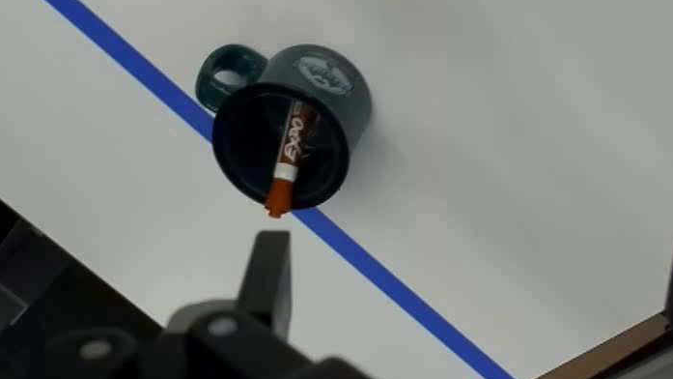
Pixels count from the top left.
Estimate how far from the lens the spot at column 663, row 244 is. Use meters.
0.564m
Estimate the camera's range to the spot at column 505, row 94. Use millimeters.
534mm
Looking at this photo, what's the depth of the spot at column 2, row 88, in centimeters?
65.8cm
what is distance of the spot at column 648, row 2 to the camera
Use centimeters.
47.4cm
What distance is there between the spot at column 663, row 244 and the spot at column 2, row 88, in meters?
0.594m
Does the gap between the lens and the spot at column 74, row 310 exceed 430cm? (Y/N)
N
